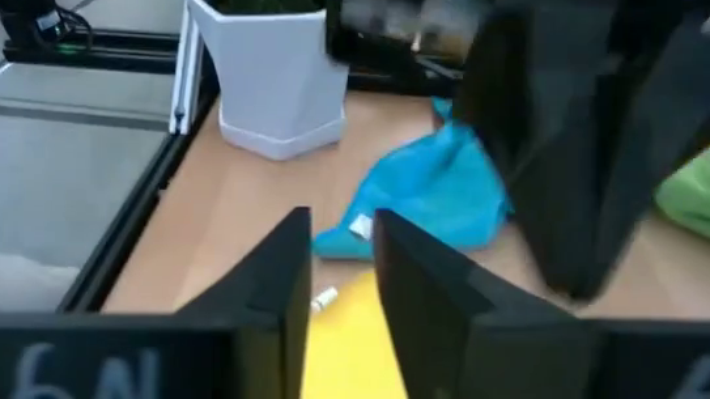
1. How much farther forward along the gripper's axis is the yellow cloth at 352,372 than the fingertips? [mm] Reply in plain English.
The forward distance from the fingertips along the tool axis to the yellow cloth at 352,372 is 93 millimetres.
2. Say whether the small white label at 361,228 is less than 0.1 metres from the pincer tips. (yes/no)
No.
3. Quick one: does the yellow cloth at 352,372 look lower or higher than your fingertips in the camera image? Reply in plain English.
In the camera image, the yellow cloth at 352,372 appears lower than the fingertips.
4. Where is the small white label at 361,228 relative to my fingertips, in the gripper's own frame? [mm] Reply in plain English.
Measured from the fingertips in the tool frame, the small white label at 361,228 lies 38 millimetres right, 97 millimetres down and 179 millimetres forward.
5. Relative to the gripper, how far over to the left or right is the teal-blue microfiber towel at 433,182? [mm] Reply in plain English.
The lateral move that lines the hand up with the teal-blue microfiber towel at 433,182 is 104 millimetres right.
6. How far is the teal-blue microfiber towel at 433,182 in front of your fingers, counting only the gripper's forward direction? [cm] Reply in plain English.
For the fingertips to be even with the teal-blue microfiber towel at 433,182, the arm must advance 22.8 centimetres.
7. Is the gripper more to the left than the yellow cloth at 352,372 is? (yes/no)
Yes.
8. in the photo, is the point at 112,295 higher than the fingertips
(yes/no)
No.
